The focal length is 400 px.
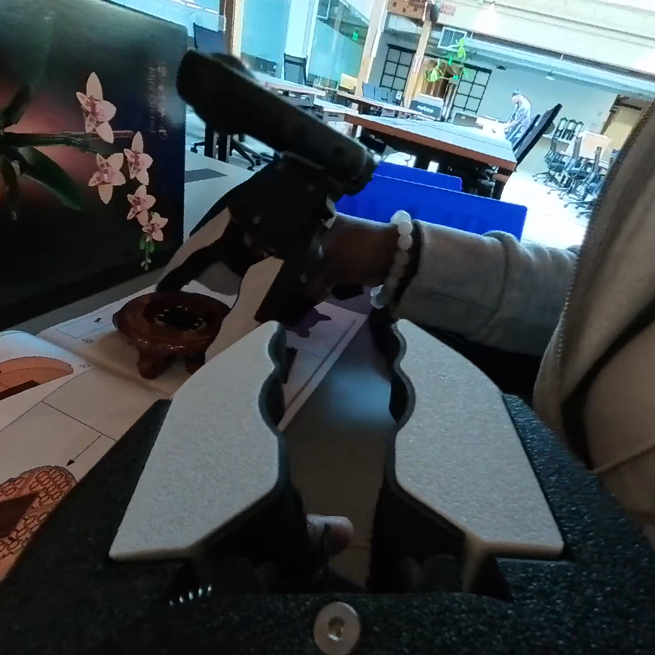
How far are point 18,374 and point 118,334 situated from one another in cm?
6.9

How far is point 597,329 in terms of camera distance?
196 mm

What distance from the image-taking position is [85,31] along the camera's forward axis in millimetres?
253

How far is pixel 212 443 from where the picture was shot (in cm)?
8.1

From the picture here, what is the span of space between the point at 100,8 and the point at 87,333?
19.9cm

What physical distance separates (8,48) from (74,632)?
28.0 centimetres

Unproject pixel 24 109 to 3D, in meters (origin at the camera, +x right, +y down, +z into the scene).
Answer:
(-0.168, -0.119, 0.236)

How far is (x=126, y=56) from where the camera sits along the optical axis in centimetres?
28.4

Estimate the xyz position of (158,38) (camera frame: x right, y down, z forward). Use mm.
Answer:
(-120, -202, 302)

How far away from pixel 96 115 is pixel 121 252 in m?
0.101

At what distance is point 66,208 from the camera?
0.914 feet

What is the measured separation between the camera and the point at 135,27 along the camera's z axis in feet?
0.930

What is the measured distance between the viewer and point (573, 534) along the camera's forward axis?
6.1cm

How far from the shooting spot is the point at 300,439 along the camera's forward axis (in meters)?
0.236

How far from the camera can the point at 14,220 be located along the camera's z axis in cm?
25.0

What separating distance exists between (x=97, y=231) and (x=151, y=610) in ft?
1.028

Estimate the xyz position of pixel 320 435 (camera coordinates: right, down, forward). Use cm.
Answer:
(-0.4, 6.9, 24.2)
